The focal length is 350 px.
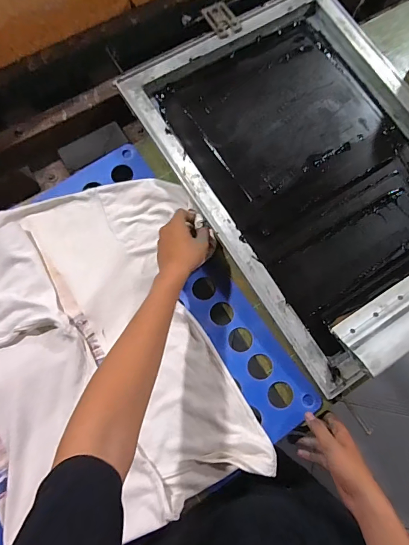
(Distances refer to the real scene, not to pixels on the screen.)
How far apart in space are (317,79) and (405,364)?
3.844 ft

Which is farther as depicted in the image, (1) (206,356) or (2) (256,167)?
(2) (256,167)

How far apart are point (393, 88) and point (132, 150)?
1.655 feet

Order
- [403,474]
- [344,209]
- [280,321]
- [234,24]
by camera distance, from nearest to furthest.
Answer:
[280,321] < [344,209] < [234,24] < [403,474]

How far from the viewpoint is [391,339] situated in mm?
505

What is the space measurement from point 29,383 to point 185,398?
23.7 centimetres

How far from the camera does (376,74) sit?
662 mm

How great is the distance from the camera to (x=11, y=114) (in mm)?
751

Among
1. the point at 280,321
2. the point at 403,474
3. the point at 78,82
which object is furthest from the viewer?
the point at 403,474

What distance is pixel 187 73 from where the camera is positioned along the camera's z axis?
682 mm

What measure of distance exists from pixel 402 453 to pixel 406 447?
0.027 meters

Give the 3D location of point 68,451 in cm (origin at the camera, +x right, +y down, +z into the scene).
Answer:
(-12.0, 16.2, 32.7)

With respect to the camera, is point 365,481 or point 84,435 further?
point 365,481

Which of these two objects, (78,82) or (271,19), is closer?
(271,19)

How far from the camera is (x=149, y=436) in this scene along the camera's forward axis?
1.769ft

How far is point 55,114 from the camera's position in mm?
683

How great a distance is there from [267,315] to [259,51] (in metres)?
0.519

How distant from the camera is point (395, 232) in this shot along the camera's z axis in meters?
0.602

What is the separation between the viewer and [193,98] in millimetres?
683

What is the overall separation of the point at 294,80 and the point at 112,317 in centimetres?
55.4

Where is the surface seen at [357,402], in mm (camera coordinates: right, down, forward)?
(641, 543, 1395)

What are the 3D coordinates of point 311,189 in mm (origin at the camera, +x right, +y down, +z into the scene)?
(194, -148, 622)

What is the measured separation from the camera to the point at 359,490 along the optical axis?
1.398ft
